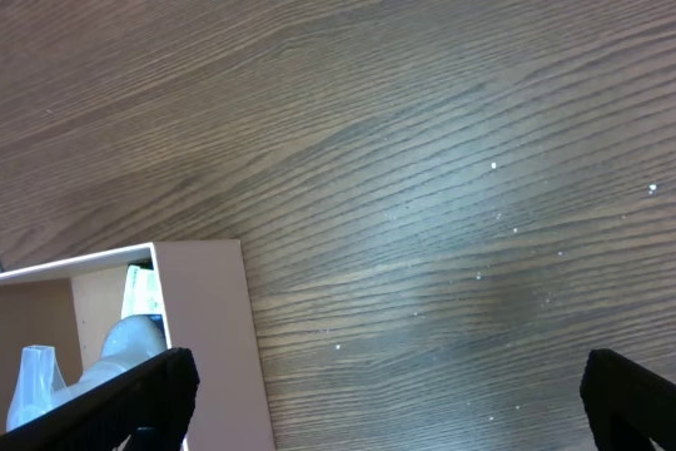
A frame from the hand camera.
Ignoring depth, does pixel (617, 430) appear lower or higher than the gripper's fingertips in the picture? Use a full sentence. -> Pixel (617, 430) is lower in the picture.
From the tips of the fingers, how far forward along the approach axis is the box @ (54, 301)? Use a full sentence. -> Moving straight along its axis, the tool tip reaches the level of the box @ (54, 301) after 232 millimeters.
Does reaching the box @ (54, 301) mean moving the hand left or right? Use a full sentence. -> In this image, the box @ (54, 301) sits on the gripper's left.
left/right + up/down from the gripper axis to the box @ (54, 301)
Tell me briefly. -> You'd move 303 millimeters to the left and 146 millimeters down.
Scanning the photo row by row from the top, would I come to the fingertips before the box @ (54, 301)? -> No.
